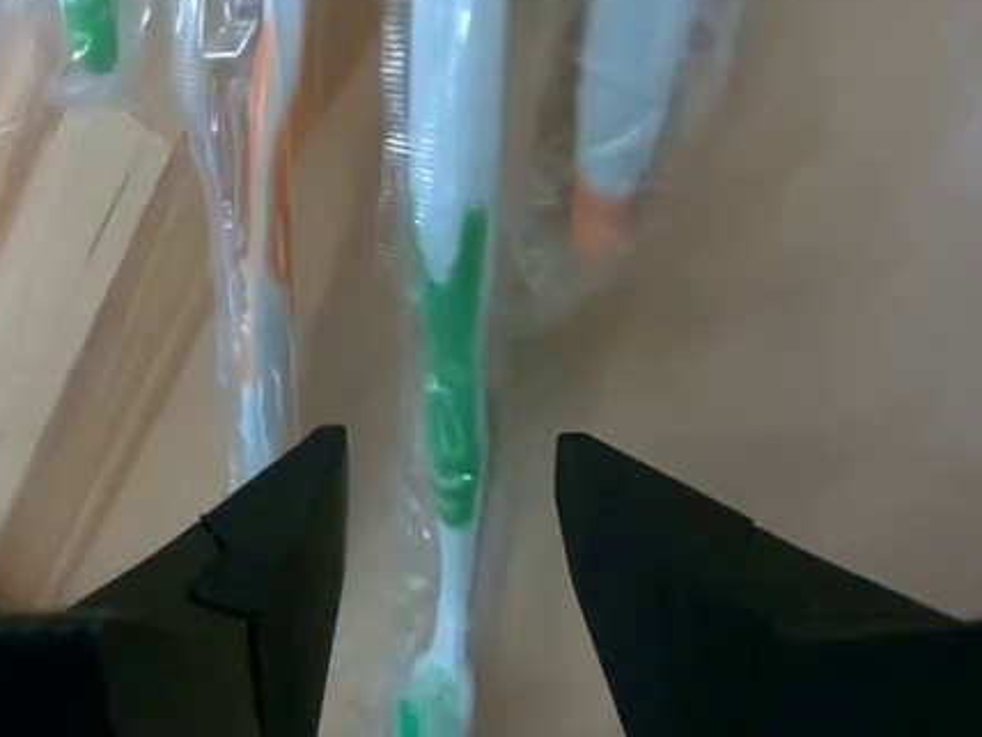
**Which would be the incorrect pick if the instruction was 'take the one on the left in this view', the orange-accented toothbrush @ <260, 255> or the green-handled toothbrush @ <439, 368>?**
The green-handled toothbrush.

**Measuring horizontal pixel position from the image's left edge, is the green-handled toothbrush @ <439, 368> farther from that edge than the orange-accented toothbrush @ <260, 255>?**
Yes.

